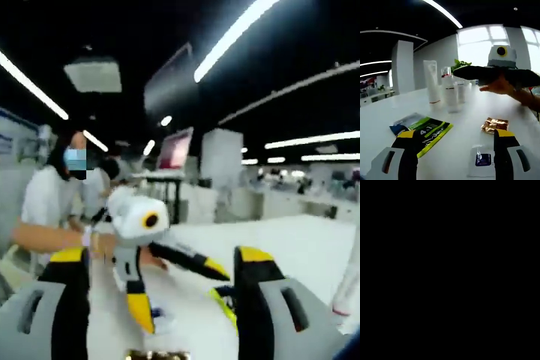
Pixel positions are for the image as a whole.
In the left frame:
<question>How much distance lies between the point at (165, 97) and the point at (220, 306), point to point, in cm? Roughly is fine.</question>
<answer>The vector from the point at (165, 97) to the point at (220, 306) has a length of 99 cm.</answer>
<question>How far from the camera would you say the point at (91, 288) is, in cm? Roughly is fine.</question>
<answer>In camera coordinates, the point at (91, 288) has a depth of 18 cm.</answer>
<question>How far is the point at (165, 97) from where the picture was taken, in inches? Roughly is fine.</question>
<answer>From where the picture was taken, the point at (165, 97) is about 35 in away.</answer>
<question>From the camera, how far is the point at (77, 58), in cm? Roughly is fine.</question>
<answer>The z-distance from the camera to the point at (77, 58) is 158 cm.</answer>
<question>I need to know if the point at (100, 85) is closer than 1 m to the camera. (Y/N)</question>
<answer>N</answer>
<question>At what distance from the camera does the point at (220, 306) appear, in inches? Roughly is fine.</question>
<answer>The camera is separated from the point at (220, 306) by 7 in.</answer>
